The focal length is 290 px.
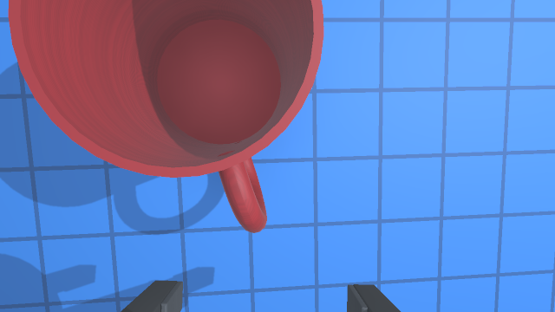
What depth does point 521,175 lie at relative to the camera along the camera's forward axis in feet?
0.719

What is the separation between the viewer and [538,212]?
0.732 feet

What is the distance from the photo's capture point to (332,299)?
21.8 centimetres

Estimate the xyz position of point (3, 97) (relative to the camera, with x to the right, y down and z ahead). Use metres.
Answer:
(-0.174, -0.037, 0.187)

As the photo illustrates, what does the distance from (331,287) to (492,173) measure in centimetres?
14.5

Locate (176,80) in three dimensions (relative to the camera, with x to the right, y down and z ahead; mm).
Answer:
(-65, -49, 190)

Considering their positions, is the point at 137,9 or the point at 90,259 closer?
the point at 137,9

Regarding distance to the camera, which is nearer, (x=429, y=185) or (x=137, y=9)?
(x=137, y=9)

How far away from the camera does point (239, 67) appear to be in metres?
0.192

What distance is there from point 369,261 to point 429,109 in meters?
0.118

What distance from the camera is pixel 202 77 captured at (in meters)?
0.191

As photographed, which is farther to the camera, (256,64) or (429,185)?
(429,185)

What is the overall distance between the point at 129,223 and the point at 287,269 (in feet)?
0.376

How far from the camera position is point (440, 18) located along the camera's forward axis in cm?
20.3

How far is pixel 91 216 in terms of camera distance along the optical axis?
19.9cm

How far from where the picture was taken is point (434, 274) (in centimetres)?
22.2

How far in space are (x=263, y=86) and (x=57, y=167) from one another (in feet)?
0.478
